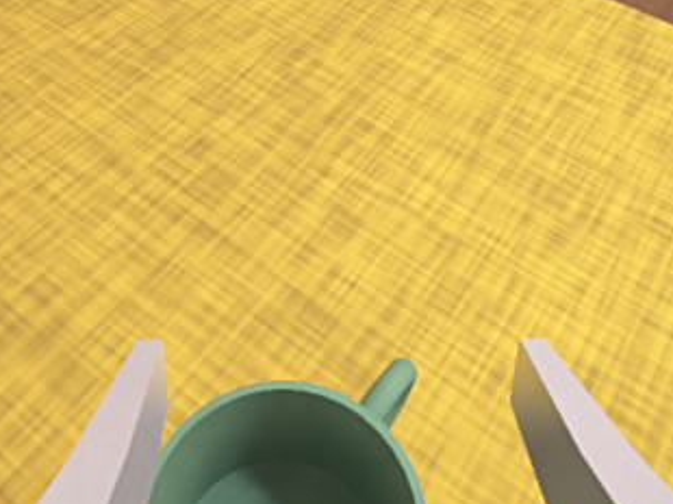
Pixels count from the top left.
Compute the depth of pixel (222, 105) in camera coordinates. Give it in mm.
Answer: 413
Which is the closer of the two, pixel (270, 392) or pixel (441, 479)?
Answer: pixel (270, 392)
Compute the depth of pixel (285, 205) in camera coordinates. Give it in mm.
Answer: 379
